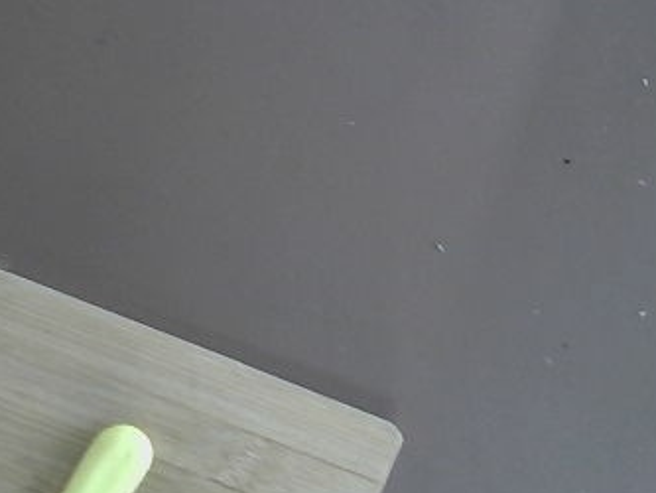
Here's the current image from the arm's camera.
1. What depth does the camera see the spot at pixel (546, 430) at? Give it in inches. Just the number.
14.7
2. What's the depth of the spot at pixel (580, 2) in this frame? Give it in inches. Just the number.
14.3
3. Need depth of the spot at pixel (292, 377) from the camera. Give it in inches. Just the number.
14.1
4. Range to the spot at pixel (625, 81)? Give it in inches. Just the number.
14.5
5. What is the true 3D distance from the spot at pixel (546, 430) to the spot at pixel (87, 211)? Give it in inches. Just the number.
7.9
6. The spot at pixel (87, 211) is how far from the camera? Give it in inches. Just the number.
13.5
